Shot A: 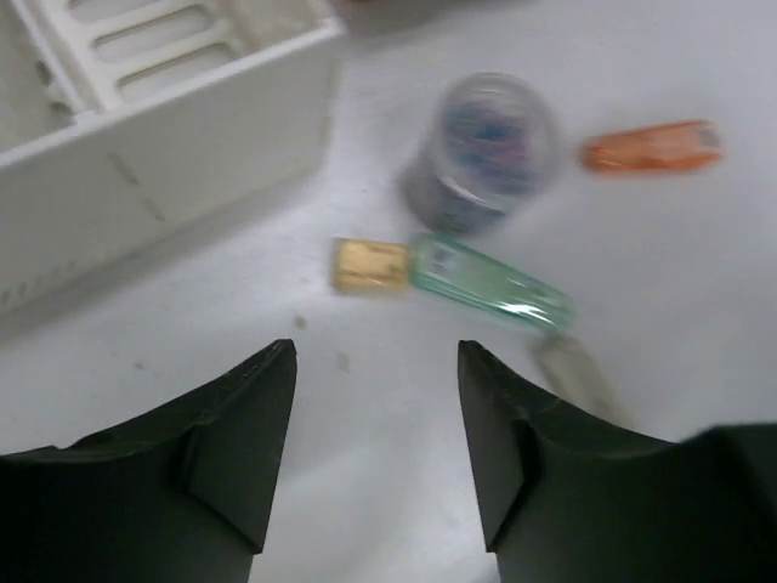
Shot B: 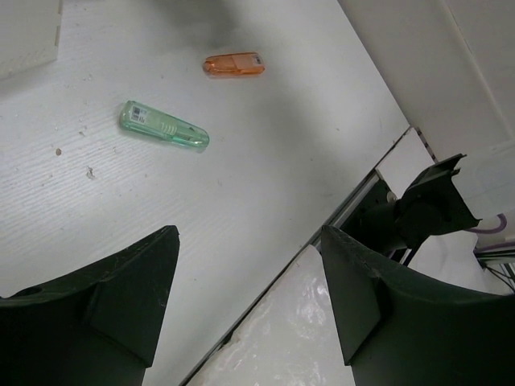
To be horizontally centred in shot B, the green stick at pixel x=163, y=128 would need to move right.
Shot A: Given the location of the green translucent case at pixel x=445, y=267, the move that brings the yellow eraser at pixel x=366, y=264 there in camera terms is 3.7 centimetres right, 0.1 centimetres down and 0.6 centimetres forward.
